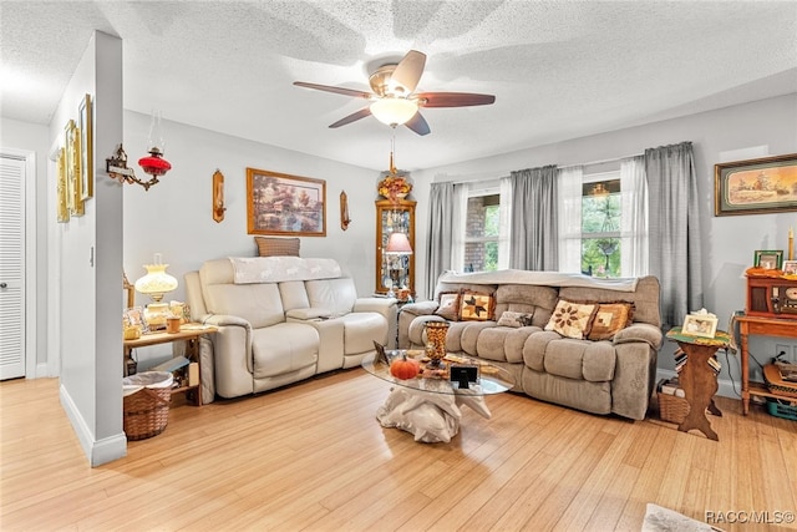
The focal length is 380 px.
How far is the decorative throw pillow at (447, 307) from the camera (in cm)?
421.1
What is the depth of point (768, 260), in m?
2.96
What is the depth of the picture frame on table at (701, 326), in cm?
275.6
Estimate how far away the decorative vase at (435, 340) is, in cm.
268.4
